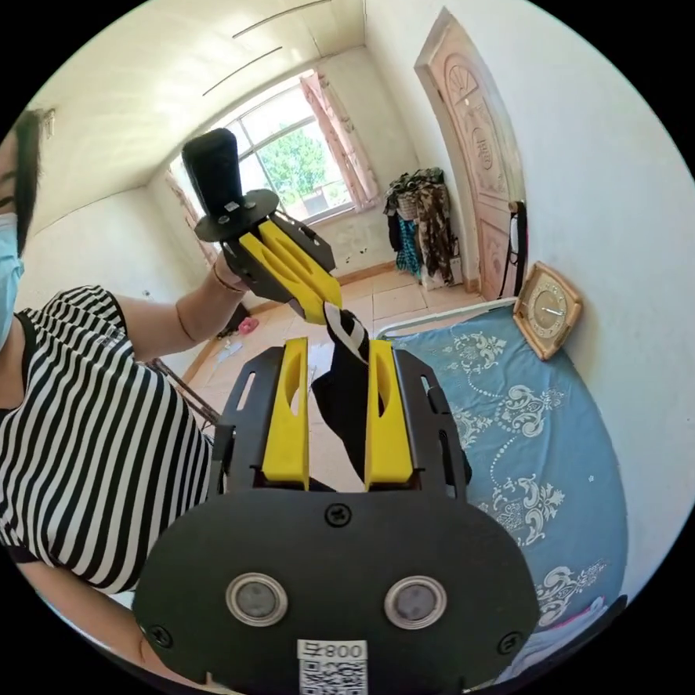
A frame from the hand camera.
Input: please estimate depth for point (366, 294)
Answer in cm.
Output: 272.7 centimetres
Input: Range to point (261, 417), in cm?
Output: 7.3 centimetres
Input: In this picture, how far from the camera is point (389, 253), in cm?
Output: 279.3 centimetres
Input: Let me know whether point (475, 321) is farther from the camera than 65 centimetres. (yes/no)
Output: Yes
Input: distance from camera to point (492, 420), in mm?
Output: 678 millimetres
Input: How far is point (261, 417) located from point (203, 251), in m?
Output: 3.871 metres
